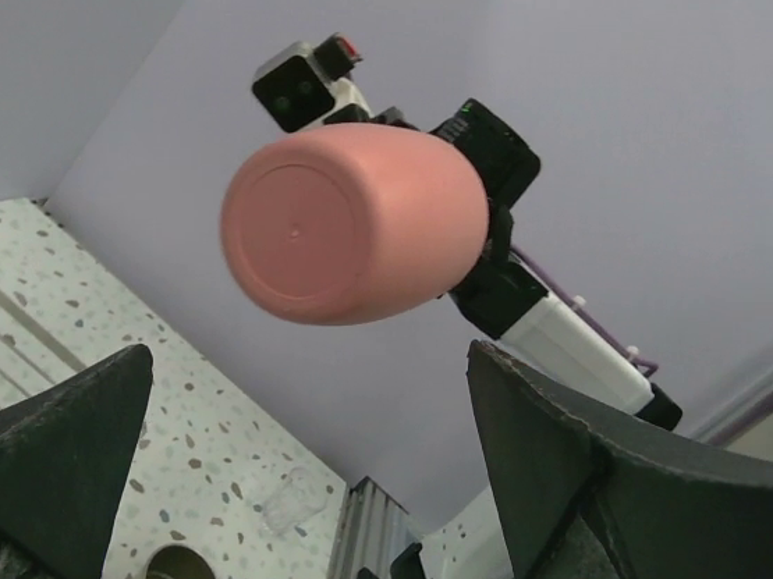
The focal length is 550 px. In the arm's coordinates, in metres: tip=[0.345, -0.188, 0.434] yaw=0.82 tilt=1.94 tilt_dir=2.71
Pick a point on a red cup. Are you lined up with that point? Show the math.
Red cup: at (354, 223)
Where the gripper would land if lowered vertically: (310, 348)
Gap right in the picture ≈ -0.012 m (measured in the arm's xy plane; from this camera angle, the point appears right of the landing spot)
Gap up in the picture ≈ 0.008 m
Picture right, in the arm's axes = (cos(yaw), sin(yaw)) = (cos(0.82), sin(0.82)) = (0.682, 0.731)
Picture up, in the arm's axes = (-sin(yaw), cos(yaw)) = (-0.731, 0.682)
Move = gap right × picture right + gap up × picture up = -0.012 × (0.682, 0.731) + 0.008 × (-0.731, 0.682) = (-0.014, -0.003) m
Target = tip + move = (0.345, -0.188) + (-0.014, -0.003) = (0.331, -0.191) m
Distance to move = √((-0.014)² + (-0.003)²) = 0.014 m
Lined up (within 0.02 m)? 0.014 < 0.02, so yes
